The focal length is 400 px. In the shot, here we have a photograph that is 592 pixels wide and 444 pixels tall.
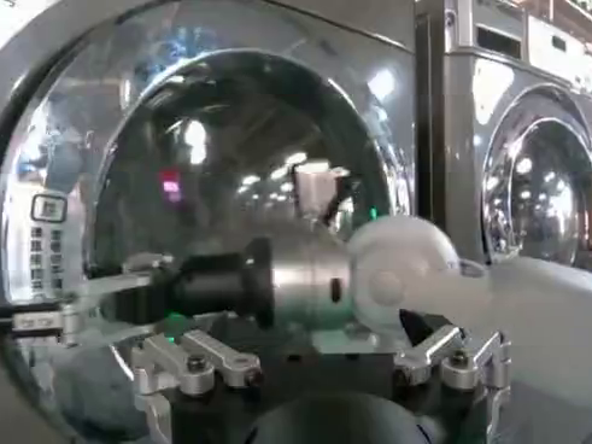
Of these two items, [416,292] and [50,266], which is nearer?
[416,292]

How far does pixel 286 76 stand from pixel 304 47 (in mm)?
48

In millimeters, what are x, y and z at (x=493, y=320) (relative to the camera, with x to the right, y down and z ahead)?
(125, 62, 248)

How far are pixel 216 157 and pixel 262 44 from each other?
0.151 meters

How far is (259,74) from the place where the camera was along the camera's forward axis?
50.6 cm

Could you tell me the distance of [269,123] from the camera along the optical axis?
53.9 centimetres

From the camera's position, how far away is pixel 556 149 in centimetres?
94.1

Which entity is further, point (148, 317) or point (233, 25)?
point (233, 25)

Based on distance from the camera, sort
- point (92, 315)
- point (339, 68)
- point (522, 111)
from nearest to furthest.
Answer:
point (92, 315)
point (339, 68)
point (522, 111)

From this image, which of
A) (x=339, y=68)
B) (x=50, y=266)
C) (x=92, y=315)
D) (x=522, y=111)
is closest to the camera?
(x=92, y=315)

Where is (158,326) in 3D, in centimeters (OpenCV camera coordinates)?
(-9.2, 7.0, 26.5)

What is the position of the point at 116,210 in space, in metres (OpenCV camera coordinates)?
(-0.195, -0.012, 0.433)

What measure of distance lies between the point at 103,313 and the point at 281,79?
382 mm

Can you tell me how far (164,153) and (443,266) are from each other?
1.125 feet

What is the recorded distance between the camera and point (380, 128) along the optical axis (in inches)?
23.18

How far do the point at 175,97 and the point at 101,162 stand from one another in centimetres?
12.1

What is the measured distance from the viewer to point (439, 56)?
712mm

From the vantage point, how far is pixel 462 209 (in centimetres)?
70.4

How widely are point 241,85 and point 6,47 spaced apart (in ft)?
0.787

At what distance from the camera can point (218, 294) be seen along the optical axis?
26.9cm

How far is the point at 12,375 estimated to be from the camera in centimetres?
37.3

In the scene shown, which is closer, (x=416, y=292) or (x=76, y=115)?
(x=416, y=292)

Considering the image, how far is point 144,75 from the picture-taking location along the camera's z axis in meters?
0.415
